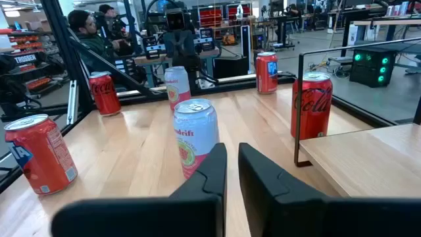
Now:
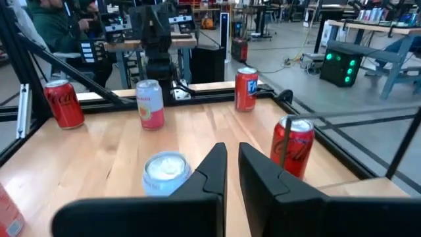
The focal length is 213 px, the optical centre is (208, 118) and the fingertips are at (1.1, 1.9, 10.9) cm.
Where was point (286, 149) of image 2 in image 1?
[304, 99]
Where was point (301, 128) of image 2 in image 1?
[318, 79]
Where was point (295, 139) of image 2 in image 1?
[312, 89]
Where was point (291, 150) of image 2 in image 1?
[309, 101]
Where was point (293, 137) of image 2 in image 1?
[310, 87]
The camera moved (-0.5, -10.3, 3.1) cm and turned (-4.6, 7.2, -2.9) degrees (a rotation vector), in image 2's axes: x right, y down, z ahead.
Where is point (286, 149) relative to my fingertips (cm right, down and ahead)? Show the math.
In image 1: (304, 99)
Lens distortion: small
With the camera's turn undone = (304, 99) rotated by (4.6, -7.2, 2.9) degrees = (275, 87)
Disparity in y = 87 - 149 = -62 px
Pixels from centre = 87 - 118 = -31 px
Depth = (focal length * move down - pixels from centre * move ahead) / disparity = (213 * (-10.3) - (-31) * 3.1) / (-62) = (-2193.9 - (-96.1)) / (-62) = -2097.8 / (-62) = 33.8 cm
Right of the camera = (x - centre x) * depth / focal length = (286 - 208) * 33.8 / 213 = 12.4 cm
Down from the camera = (y - centre y) * depth / focal length = (149 - 118) * 33.8 / 213 = 4.9 cm
Offset = (right, down, depth) - fingertips = (12.4, 4.9, 33.8) - (1.1, 1.9, 10.9) = (11.3, 3.0, 22.9) cm
Between the fingers? no
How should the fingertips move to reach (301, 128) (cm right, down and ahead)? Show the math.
In image 1: (318, 79)
Lens distortion: small
With the camera's turn undone = (318, 79) rotated by (4.6, -7.2, 2.9) degrees = (290, 68)
Disparity in y = 68 - 128 = -60 px
Pixels from centre = 68 - 118 = -50 px
Depth = (focal length * move down - pixels from centre * move ahead) / disparity = (213 * (-10.3) - (-50) * 3.1) / (-60) = (-2193.9 - (-155)) / (-60) = -2038.9 / (-60) = 34.0 cm
Right of the camera = (x - centre x) * depth / focal length = (301 - 208) * 34.0 / 213 = 14.8 cm
Down from the camera = (y - centre y) * depth / focal length = (128 - 118) * 34.0 / 213 = 1.6 cm
Offset = (right, down, depth) - fingertips = (14.8, 1.6, 34.0) - (1.1, 1.9, 10.9) = (13.7, -0.3, 23.1) cm
Between the fingers? no
